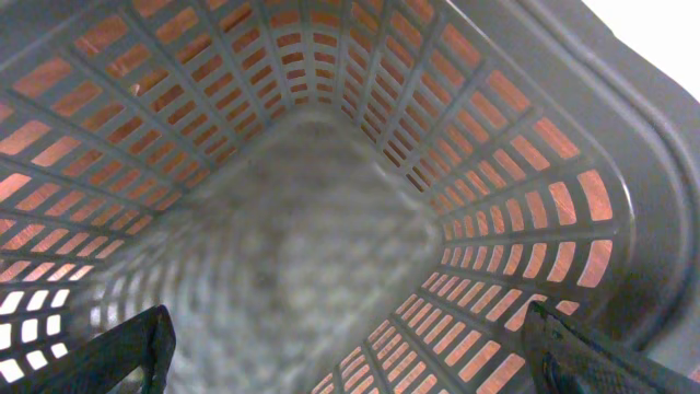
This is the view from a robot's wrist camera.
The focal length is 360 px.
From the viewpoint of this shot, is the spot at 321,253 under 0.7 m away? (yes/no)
yes

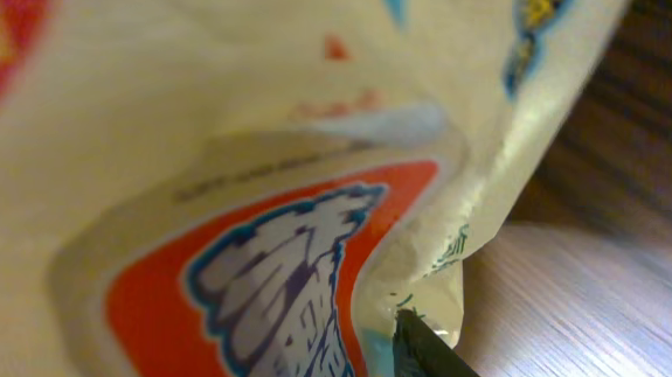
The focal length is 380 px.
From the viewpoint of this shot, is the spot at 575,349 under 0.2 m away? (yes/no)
yes

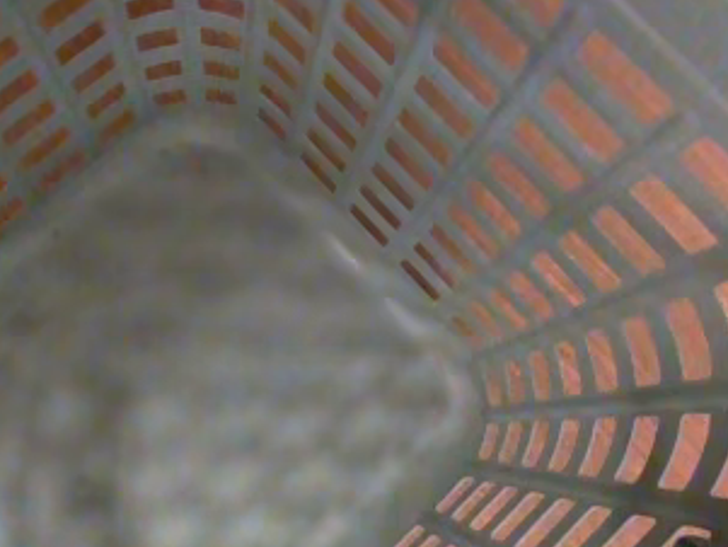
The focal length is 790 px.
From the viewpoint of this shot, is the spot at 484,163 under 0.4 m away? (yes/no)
yes

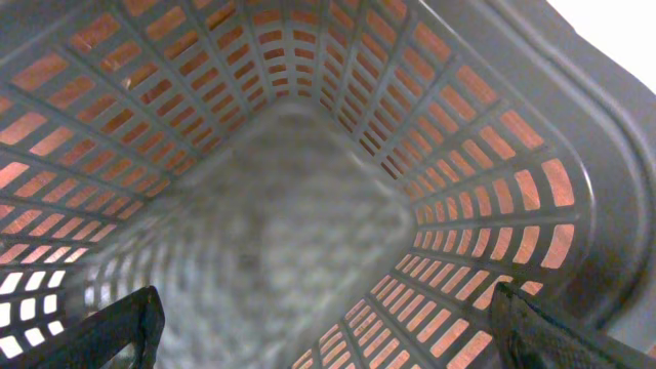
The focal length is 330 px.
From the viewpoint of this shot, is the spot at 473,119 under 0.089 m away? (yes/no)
no

